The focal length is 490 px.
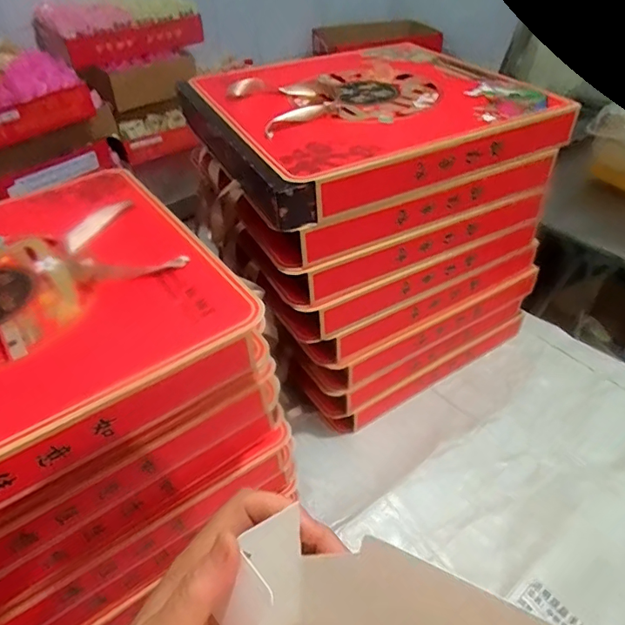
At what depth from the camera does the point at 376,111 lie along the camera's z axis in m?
0.707

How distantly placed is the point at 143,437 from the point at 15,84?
981 mm

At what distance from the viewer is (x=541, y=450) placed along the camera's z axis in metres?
0.811

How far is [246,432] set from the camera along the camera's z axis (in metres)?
0.608

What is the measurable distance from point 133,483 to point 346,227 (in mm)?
394

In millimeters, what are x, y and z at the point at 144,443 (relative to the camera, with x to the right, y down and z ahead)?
(-174, 136, 511)

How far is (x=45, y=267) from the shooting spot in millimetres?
575

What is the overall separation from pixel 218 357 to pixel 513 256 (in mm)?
574

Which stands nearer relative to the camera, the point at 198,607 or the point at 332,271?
the point at 198,607

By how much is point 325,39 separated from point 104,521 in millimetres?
2186

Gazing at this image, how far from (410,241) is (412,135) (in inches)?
5.61

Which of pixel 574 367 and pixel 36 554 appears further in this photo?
pixel 574 367

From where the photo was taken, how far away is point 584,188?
1.395 m

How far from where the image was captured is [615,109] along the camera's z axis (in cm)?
129.5

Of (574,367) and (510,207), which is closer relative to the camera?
(510,207)

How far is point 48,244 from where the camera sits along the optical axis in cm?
60.2

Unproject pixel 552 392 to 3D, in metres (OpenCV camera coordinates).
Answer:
(0.437, 0.145, 0.894)

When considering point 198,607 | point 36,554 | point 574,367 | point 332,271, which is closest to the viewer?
point 198,607

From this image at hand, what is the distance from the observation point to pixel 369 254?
26.75 inches

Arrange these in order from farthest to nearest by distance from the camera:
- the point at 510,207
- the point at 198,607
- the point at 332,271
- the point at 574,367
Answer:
the point at 574,367 > the point at 510,207 > the point at 332,271 > the point at 198,607

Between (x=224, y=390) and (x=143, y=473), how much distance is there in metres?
0.128

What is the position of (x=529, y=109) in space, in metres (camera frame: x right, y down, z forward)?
(0.302, -0.283, 0.683)

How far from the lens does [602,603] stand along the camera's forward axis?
642mm
